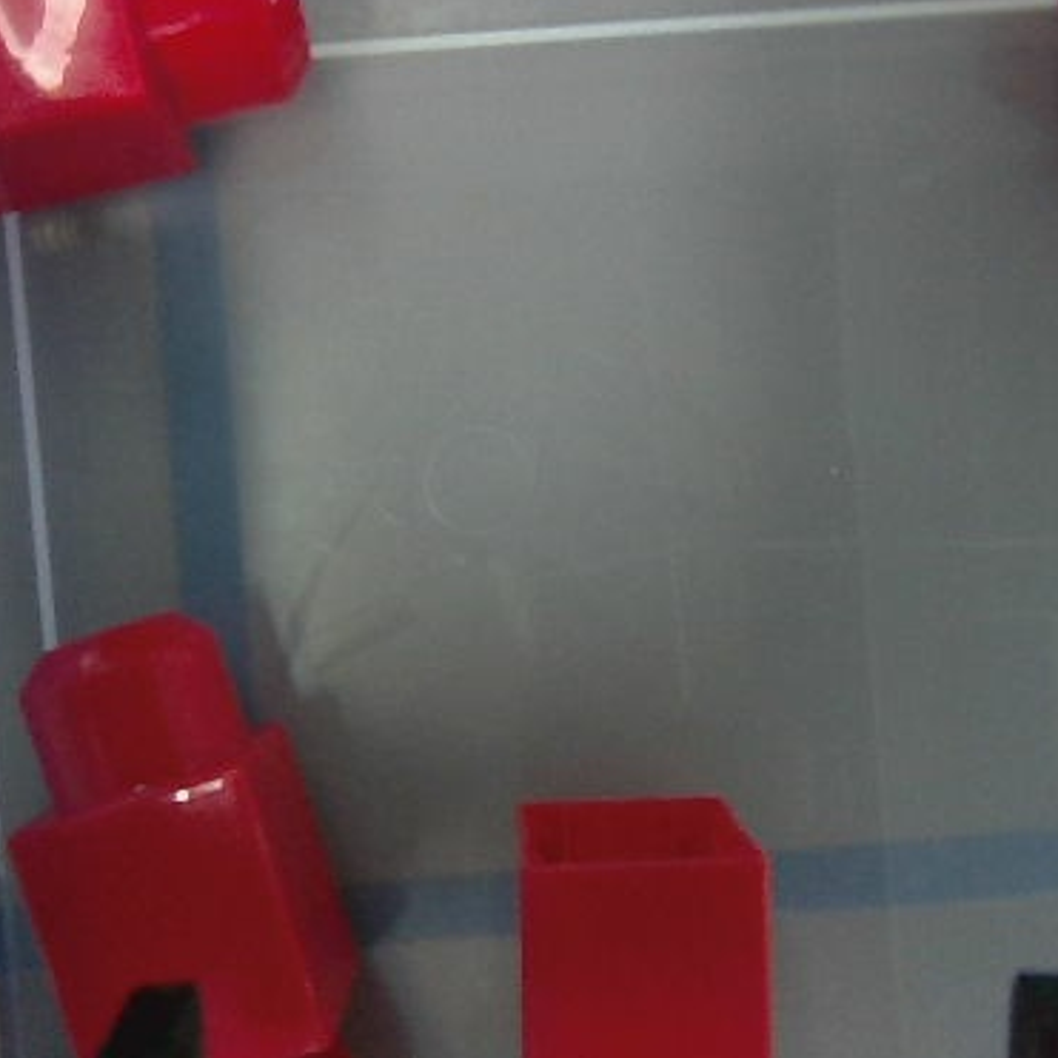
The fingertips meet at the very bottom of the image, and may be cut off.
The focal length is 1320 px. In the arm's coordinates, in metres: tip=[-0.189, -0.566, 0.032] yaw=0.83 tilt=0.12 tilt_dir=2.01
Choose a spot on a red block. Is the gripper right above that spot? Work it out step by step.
Red block: at (643, 894)
Where the gripper would land: (594, 998)
Gap right in the image ≈ 0.007 m
Gap up in the image ≈ 0.013 m
Image right, in the arm's axes = (cos(yaw), sin(yaw)) = (cos(0.83), sin(0.83)) = (0.675, 0.738)
Image up, in the arm's axes = (-sin(yaw), cos(yaw)) = (-0.738, 0.675)
Move = gap right · image right + gap up · image up = 0.007 · (0.675, 0.738) + 0.013 · (-0.738, 0.675) = (-0.005, 0.014) m
Goal = tip + move = (-0.189, -0.566) + (-0.005, 0.014) = (-0.194, -0.552) m
Length of the move = √((-0.005)² + 0.014²) = 0.015 m
Lined up (within 0.02 m)? 0.015 < 0.02, so yes
